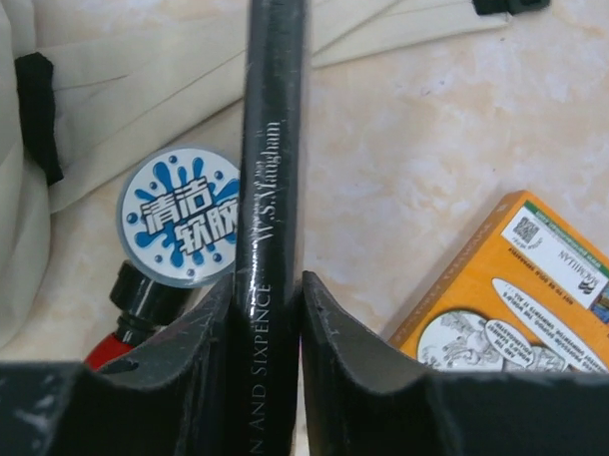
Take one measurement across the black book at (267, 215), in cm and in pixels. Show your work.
True span ≈ 1.6 cm
Endpoints: (239, 214), (298, 217)
Apparent span = sqrt((298 - 239)^2 + (217 - 214)^2) = 59 px
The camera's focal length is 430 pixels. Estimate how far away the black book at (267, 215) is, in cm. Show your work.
Depth = focal length * true span / apparent span = 430 * 1.6 / 59 = 11.7 cm
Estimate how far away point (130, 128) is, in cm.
25.9
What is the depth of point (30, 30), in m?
0.232
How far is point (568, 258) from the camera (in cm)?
25.3
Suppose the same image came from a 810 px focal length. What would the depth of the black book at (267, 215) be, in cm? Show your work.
Depth = focal length * true span / apparent span = 810 * 1.6 / 59 = 22.0 cm
